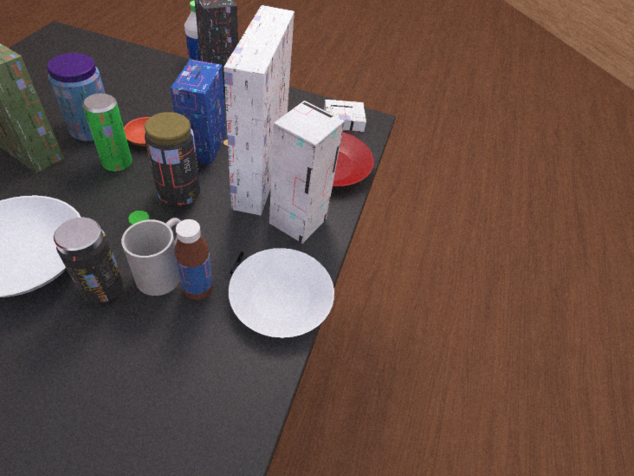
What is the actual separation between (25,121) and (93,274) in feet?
1.09

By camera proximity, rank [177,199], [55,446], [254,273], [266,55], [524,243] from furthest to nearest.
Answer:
1. [524,243]
2. [177,199]
3. [254,273]
4. [266,55]
5. [55,446]

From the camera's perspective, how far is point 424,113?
2613 mm

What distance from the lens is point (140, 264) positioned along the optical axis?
60.7cm

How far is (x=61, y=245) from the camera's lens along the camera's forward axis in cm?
55.1

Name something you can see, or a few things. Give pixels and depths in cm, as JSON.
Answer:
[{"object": "bowl", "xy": [14, 245], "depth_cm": 69.0}, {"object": "box", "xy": [347, 114], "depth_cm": 96.9}, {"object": "plate", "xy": [281, 292], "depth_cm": 68.9}]

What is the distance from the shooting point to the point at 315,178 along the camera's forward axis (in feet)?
2.17

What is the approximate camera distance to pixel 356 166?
2.932 ft

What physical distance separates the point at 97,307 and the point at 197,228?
0.21 m

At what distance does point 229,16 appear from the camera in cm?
89.4

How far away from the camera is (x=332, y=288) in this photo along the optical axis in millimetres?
682

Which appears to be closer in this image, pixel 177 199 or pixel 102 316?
pixel 102 316

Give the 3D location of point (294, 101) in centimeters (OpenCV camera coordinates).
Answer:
(-5.1, -31.1, 102.6)

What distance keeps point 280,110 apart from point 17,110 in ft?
1.38

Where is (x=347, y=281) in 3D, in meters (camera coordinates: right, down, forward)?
(0.122, 0.173, 1.790)

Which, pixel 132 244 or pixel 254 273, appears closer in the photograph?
pixel 132 244

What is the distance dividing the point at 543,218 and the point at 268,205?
178.0 centimetres

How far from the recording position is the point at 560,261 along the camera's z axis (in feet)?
6.51
